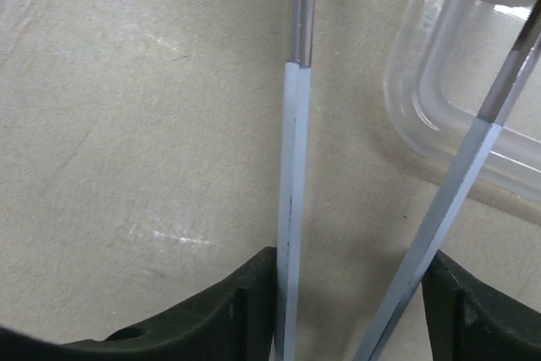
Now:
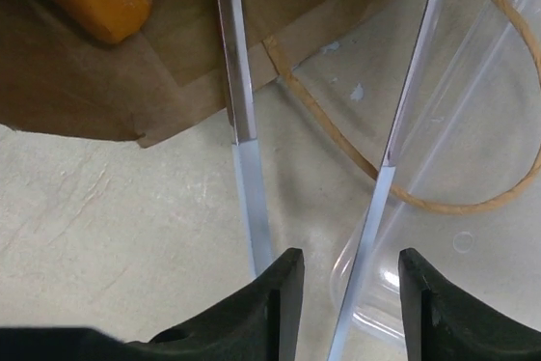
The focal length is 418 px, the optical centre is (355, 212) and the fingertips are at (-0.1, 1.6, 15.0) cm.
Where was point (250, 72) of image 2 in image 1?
out of view
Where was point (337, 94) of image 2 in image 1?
out of view
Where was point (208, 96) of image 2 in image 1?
out of view
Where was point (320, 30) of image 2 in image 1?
out of view
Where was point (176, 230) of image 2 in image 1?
[157, 59]
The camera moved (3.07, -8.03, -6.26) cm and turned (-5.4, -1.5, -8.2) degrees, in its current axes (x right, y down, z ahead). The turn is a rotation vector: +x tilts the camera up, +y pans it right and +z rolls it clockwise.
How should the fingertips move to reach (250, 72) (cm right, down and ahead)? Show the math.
Same point in image 1: out of view, so can't triangulate
Depth ≈ 16.9 cm
Right of the camera = (x − centre x) × depth / focal length = (250 − 355) × 16.9 / 418 = -4.2 cm
Down from the camera = (y − centre y) × depth / focal length = (72 − 212) × 16.9 / 418 = -5.7 cm
From the fingertips = (right, down, depth) − fingertips = (-4.2, -5.7, 16.9) − (-0.1, 1.6, 15.0) = (-4.1, -7.3, 1.9) cm
Between the fingers? no
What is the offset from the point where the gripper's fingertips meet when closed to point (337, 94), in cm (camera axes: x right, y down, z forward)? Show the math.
Same point in image 1: out of view, so can't triangulate
Depth ≈ 17.9 cm
Right of the camera = (x − centre x) × depth / focal length = (337 − 355) × 17.9 / 418 = -0.8 cm
Down from the camera = (y − centre y) × depth / focal length = (94 − 212) × 17.9 / 418 = -5.1 cm
From the fingertips = (right, down, depth) − fingertips = (-0.8, -5.1, 17.9) − (-0.1, 1.6, 15.0) = (-0.7, -6.7, 2.9) cm
Between the fingers? no
